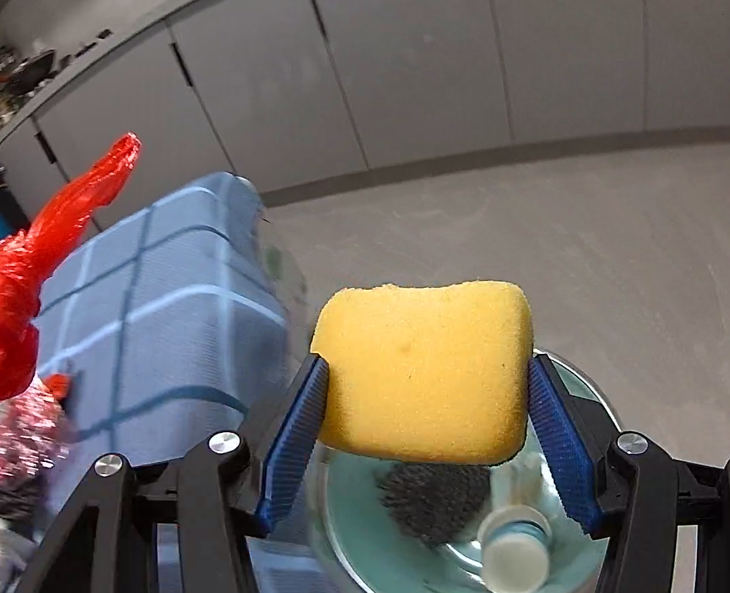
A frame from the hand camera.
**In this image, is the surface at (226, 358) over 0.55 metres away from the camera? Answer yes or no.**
no

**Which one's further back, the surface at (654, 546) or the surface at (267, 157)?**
surface at (267, 157)

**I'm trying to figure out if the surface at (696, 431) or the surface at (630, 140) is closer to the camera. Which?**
surface at (696, 431)

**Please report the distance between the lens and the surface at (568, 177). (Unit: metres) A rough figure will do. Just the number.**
1.02

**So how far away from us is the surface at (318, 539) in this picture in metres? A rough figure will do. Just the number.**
0.26

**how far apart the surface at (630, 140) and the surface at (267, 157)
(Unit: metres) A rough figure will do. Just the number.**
1.10

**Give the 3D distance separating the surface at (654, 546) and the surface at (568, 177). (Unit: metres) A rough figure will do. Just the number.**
1.16

